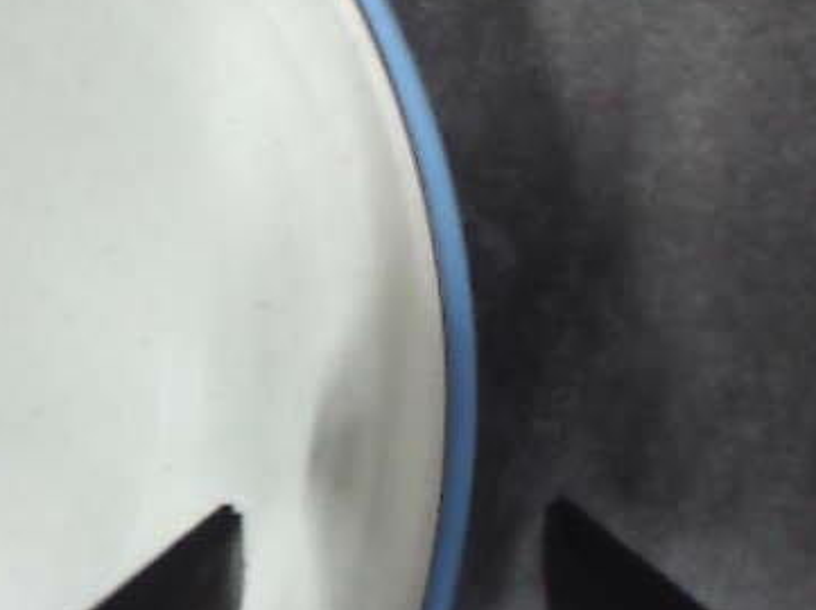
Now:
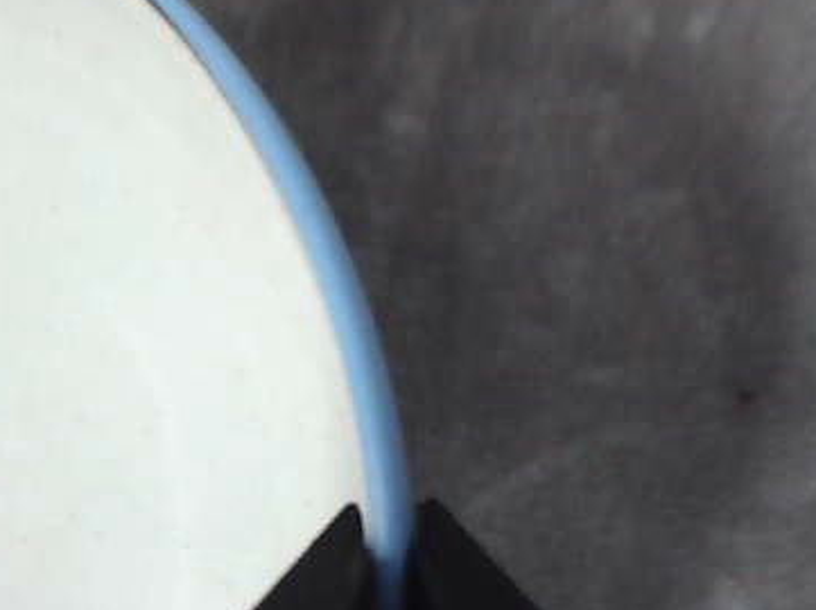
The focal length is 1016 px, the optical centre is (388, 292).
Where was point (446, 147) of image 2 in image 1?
out of view
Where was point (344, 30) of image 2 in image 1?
out of view
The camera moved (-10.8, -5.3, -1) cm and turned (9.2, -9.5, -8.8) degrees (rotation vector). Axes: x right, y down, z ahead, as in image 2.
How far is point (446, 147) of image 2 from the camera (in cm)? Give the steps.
Same point in image 1: out of view, so can't triangulate
Depth ≈ 23.5 cm
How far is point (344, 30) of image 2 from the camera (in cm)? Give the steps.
Same point in image 1: out of view, so can't triangulate
Depth ≈ 25.6 cm
